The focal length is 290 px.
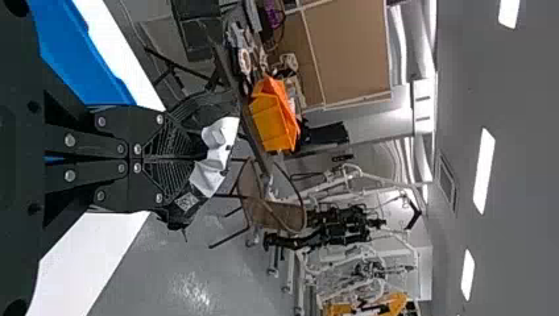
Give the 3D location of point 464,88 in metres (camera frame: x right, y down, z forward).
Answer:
(2.345, -0.883, 3.686)

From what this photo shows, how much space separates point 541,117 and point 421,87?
1826 millimetres

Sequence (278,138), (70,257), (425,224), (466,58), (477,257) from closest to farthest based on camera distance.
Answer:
1. (70,257)
2. (278,138)
3. (466,58)
4. (477,257)
5. (425,224)

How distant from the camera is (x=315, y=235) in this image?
3.225 m

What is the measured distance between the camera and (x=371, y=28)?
3120 mm

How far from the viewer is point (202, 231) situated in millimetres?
2191

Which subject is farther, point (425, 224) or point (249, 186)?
point (425, 224)

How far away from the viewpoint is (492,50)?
2.961 metres

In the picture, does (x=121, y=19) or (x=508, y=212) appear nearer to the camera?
(x=121, y=19)

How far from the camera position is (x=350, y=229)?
304.4cm

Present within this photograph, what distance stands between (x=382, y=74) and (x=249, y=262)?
2594mm

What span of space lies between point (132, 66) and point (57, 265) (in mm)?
420

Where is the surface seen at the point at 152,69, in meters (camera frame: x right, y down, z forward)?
(-0.925, -0.617, 2.001)

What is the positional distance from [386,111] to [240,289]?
12.046 feet

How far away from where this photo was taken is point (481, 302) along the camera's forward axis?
4.542m

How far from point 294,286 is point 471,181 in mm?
2944

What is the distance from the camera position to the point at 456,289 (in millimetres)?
5638

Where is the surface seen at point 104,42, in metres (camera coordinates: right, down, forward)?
(-0.357, -0.228, 0.566)

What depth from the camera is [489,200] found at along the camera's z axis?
3.630 m

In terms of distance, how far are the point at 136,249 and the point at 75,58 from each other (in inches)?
53.88

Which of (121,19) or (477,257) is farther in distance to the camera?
(477,257)

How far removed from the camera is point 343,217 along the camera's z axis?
3.020 m

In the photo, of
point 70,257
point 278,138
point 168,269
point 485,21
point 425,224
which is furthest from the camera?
point 425,224
